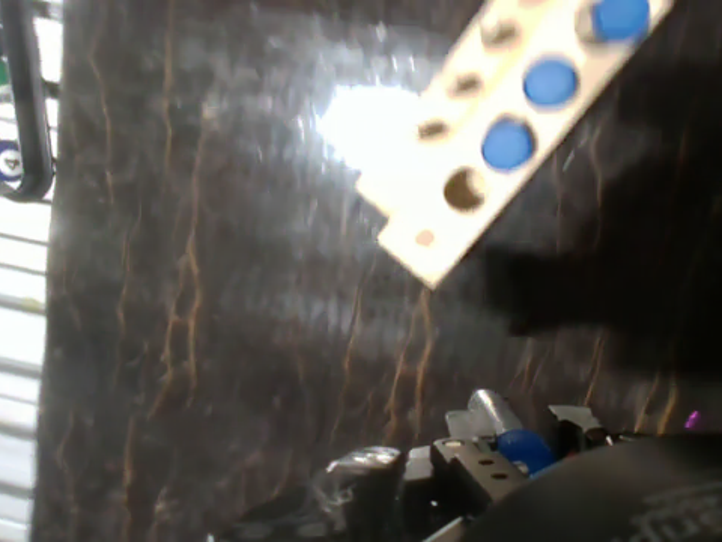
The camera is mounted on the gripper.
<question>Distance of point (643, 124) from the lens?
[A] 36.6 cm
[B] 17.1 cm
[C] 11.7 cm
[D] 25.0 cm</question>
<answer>[A] 36.6 cm</answer>
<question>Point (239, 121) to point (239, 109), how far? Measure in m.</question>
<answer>0.007 m.</answer>
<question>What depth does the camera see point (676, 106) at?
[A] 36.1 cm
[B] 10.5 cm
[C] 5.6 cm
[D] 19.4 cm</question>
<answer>[A] 36.1 cm</answer>
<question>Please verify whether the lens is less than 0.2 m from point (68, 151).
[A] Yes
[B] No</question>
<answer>[B] No</answer>
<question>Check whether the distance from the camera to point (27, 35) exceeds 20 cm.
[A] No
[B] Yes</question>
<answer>[B] Yes</answer>
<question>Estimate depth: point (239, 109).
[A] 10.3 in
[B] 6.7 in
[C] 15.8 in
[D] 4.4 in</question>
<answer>[C] 15.8 in</answer>
